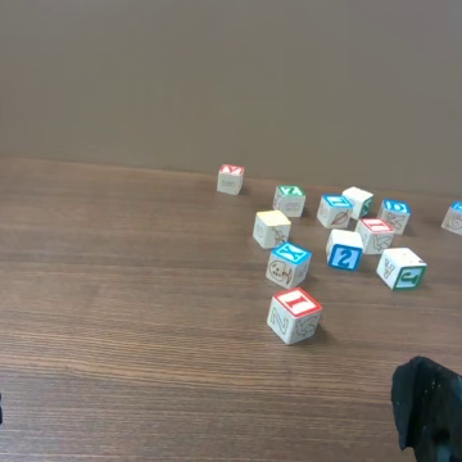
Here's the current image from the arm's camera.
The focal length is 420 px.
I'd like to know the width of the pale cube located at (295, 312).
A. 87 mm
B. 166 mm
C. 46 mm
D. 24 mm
C
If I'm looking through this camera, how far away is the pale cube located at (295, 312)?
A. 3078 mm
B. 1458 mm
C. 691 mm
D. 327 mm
D
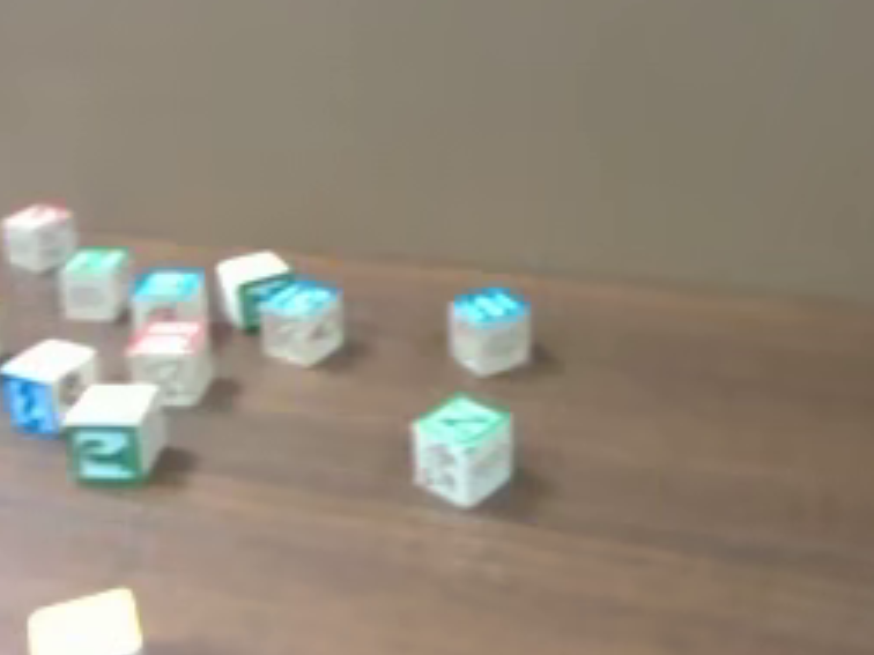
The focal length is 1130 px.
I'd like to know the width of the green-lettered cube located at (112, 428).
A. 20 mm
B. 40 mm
B
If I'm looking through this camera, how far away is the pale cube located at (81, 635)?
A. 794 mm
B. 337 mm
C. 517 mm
B
